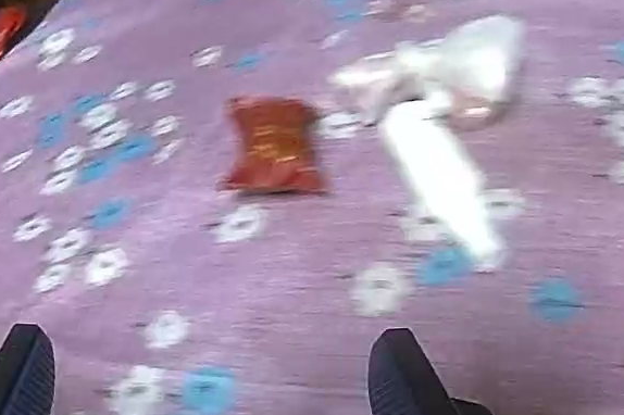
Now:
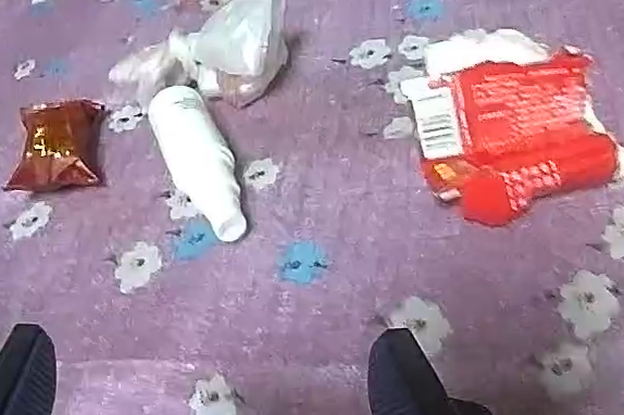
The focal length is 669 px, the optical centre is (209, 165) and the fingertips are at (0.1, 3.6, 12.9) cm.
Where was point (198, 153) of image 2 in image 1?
[450, 175]
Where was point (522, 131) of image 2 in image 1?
out of view
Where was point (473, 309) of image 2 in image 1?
out of view
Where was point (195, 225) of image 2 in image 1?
[441, 250]
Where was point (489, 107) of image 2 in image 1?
out of view
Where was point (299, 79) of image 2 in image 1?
[524, 109]
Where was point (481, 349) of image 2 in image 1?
out of view
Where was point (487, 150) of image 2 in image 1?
out of view
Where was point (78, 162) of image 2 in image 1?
[303, 168]
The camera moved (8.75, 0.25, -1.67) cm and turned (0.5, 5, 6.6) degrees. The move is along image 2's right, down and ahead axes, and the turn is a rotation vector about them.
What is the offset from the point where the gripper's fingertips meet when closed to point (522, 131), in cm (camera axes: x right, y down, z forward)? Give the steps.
Same point in image 1: out of view, so can't triangulate
Estimated depth ≈ 27.3 cm
Right of the camera ≈ 13.9 cm
Down from the camera ≈ -1.5 cm
Offset = (right, down, depth) - fingertips = (13.9, -1.5, 27.3) - (0.1, 3.6, 12.9) = (13.8, -5.1, 14.4) cm
If I closed now, would that point be between the fingertips? no
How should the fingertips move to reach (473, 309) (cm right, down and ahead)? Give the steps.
Same point in image 1: out of view, so can't triangulate
Estimated depth ≈ 22.7 cm
Right of the camera ≈ 9.7 cm
Down from the camera ≈ 5.3 cm
Offset = (right, down, depth) - fingertips = (9.7, 5.3, 22.7) - (0.1, 3.6, 12.9) = (9.6, 1.7, 9.8) cm
If I closed now, would that point be between the fingertips? no
